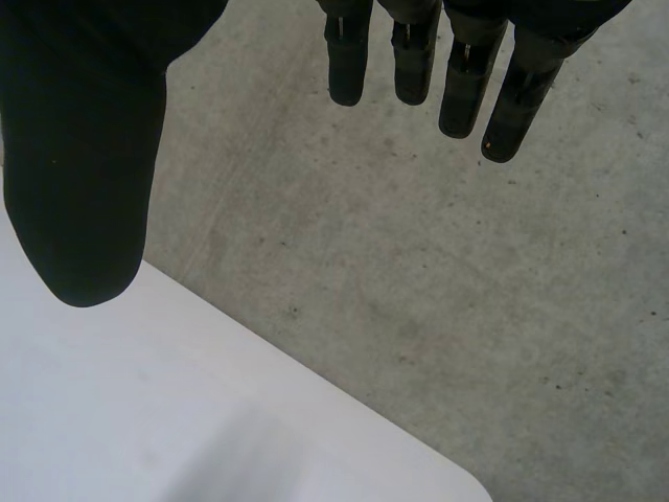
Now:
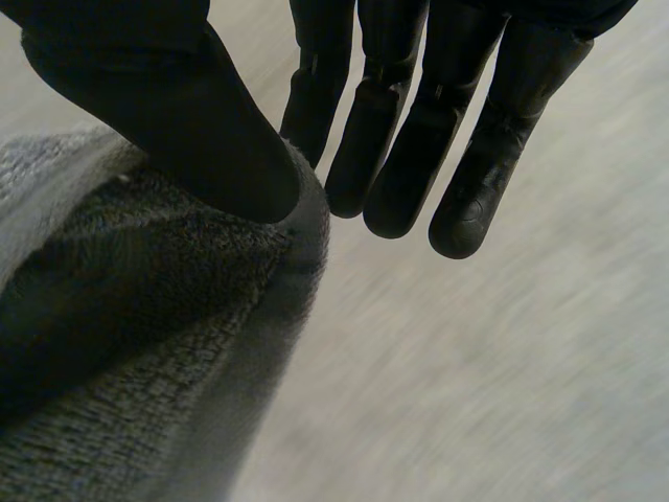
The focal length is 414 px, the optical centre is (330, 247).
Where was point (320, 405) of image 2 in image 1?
[418, 306]
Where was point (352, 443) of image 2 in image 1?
[450, 328]
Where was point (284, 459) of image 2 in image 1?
[401, 351]
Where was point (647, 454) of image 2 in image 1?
out of view
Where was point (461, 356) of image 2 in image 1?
[522, 241]
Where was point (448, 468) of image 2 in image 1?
[529, 327]
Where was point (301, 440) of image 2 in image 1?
[410, 335]
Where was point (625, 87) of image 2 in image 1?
out of view
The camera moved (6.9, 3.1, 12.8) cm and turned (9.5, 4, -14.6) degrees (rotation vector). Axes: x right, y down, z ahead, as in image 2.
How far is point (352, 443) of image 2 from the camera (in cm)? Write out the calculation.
In image 1: (450, 328)
Lens distortion: small
Corrected for the turn = (450, 328) rotated by (-9.5, -4, 14.6) degrees = (391, 425)
Disparity in x = 391 - 352 = 39 px
Pixels from centre = 391 - 330 = 61 px
Depth = (focal length * move right - pixels from centre * move ahead) / disparity = (414 * 6.9 - 61 * 12.8) / 39 = (2856.6 - 780.8) / 39 = 2075.8 / 39 = 53.2 cm
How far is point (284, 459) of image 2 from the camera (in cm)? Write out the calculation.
In image 1: (401, 351)
Lens distortion: small
Corrected for the turn = (401, 351) rotated by (-9.5, -4, 14.6) degrees = (336, 438)
Disparity in x = 336 - 284 = 52 px
Pixels from centre = 336 - 330 = 6 px
Depth = (focal length * move right - pixels from centre * move ahead) / disparity = (414 * 6.9 - 6 * 12.8) / 52 = (2856.6 - 76.8) / 52 = 2779.8 / 52 = 53.5 cm
